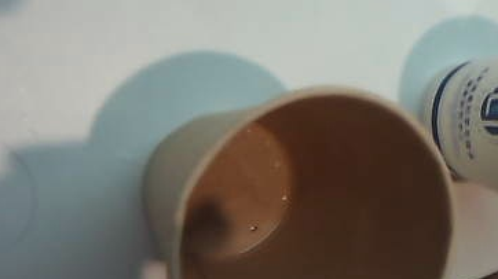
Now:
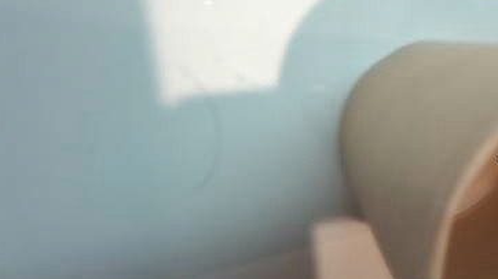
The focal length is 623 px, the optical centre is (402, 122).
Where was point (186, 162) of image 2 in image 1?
[4, 221]
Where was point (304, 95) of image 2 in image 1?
[110, 161]
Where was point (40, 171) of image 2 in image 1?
out of view
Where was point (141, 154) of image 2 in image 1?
out of view
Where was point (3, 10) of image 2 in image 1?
out of view
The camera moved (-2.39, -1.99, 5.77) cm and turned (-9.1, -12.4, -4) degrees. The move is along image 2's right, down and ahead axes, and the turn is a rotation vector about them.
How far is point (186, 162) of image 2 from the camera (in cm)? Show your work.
Same point in image 1: (4, 221)
Lens distortion: small
Corrected for the turn = (4, 221) rotated by (9.1, 12.4, 4) degrees = (174, 96)
Parallax in y = 96 - 162 = -66 px
Pixels from centre = 96 - 122 = -26 px
Depth = (focal length * move down - pixels from centre * move ahead) / parallax = (623 * (-1.99) - (-26) * 5.77) / (-66) = (-1239.77 - (-150.02)) / (-66) = -1089.75 / (-66) = 16.5 cm
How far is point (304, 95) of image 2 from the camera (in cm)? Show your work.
Same point in image 1: (110, 161)
Lens distortion: small
Corrected for the turn = (110, 161) rotated by (9.1, 12.4, 4) degrees = (262, 48)
Parallax in y = 48 - 95 = -47 px
Pixels from centre = 48 - 122 = -74 px
Depth = (focal length * move down - pixels from centre * move ahead) / parallax = (623 * (-1.99) - (-74) * 5.77) / (-47) = (-1239.77 - (-426.98)) / (-47) = -812.79 / (-47) = 17.3 cm
